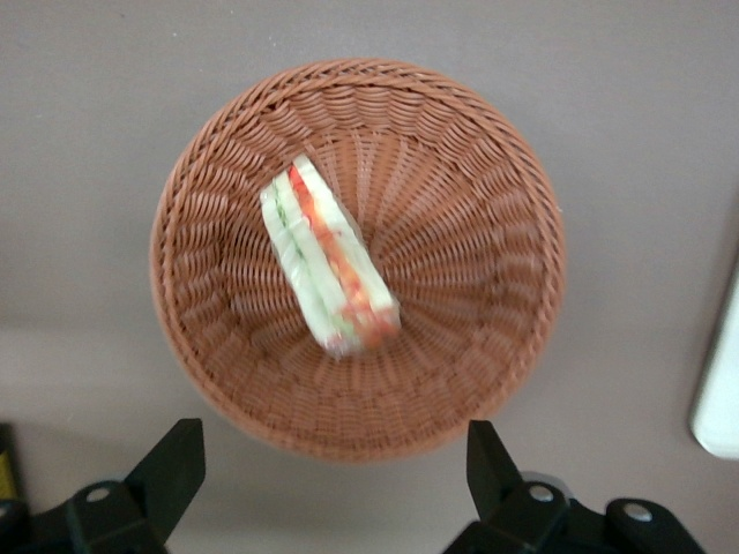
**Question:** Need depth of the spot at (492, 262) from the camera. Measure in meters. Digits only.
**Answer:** 0.357

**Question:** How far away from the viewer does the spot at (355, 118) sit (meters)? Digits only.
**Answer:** 0.317

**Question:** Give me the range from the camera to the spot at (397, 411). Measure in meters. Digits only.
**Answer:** 0.371

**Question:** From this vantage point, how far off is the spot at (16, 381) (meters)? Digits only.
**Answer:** 0.392

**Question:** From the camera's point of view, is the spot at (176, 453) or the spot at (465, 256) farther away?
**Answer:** spot at (465, 256)

